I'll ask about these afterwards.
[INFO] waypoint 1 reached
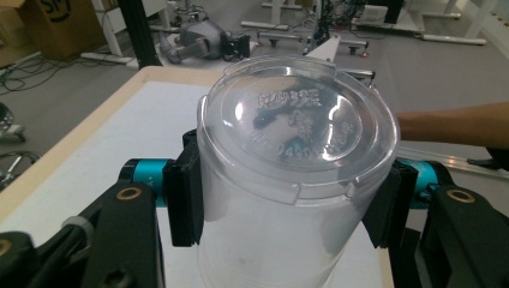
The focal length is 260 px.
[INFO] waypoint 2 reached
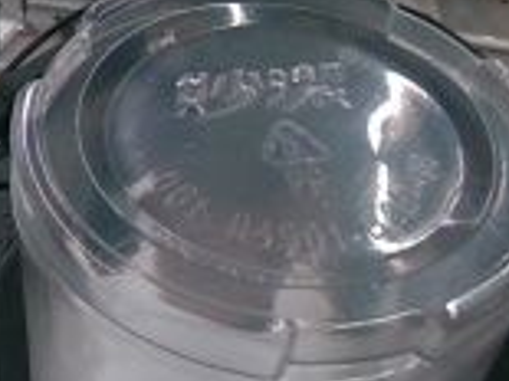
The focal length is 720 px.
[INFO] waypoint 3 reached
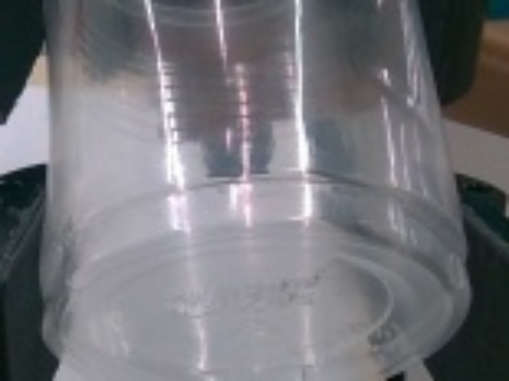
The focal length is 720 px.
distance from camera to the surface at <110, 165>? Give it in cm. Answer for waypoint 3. The surface at <110, 165> sits about 8 centimeters away.
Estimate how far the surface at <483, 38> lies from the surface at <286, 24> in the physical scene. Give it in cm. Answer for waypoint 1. The distance is about 182 centimeters.
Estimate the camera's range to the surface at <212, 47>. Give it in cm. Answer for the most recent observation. About 9 centimeters.
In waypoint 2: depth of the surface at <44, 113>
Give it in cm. The surface at <44, 113> sits about 7 centimeters away.
